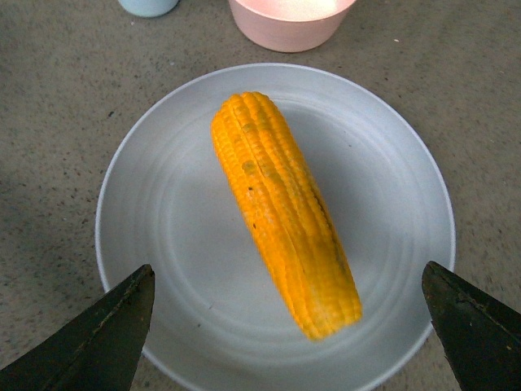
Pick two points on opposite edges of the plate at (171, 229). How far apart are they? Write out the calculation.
Physical span: about 21.9 cm
Opposite edges: (95, 227), (454, 227)
Span in the image = 454 - 95 = 359 px
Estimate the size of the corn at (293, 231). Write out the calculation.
Physical span: about 14.8 cm
Opposite edges: (231, 96), (339, 329)
Span in the image = sqrt((339 - 231)^2 + (329 - 96)^2) = 257 px
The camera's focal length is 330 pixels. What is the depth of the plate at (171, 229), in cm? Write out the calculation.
Depth = focal length * physical span / span in the image = 330 * 21.9 / 359 = 20.1 cm
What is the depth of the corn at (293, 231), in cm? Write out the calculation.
Depth = focal length * physical span / span in the image = 330 * 14.8 / 257 = 19.0 cm
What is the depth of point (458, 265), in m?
0.22
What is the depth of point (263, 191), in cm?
18.2
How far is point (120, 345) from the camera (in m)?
0.08
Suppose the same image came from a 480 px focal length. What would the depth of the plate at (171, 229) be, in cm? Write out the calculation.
Depth = focal length * physical span / span in the image = 480 * 21.9 / 359 = 29.3 cm
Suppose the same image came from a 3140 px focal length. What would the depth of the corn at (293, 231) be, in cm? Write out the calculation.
Depth = focal length * physical span / span in the image = 3140 * 14.8 / 257 = 180.8 cm
